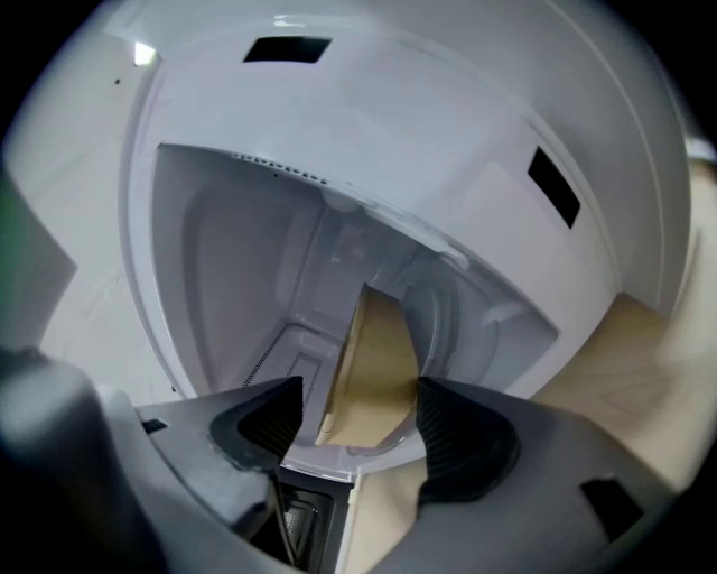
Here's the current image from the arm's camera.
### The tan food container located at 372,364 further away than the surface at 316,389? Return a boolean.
false

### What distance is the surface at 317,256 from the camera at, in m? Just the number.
0.304

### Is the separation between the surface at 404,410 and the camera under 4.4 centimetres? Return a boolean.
false

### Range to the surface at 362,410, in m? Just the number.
0.072

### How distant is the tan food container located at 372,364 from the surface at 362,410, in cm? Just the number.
2.4

